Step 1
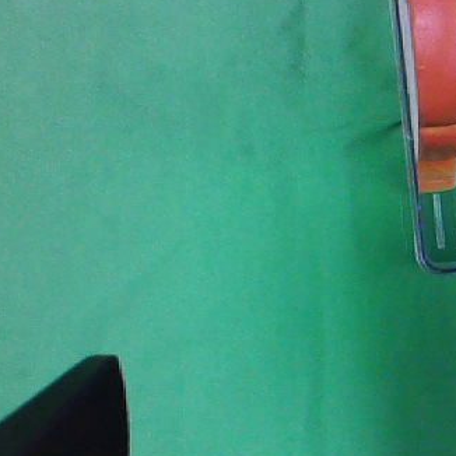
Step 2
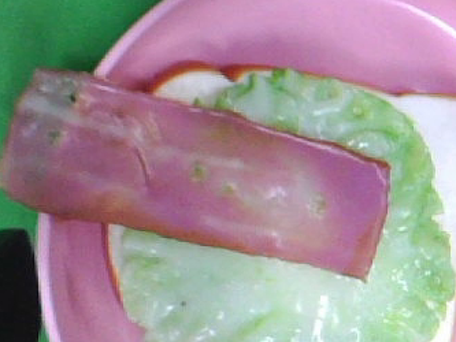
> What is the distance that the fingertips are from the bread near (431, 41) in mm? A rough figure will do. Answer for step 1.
~139 millimetres
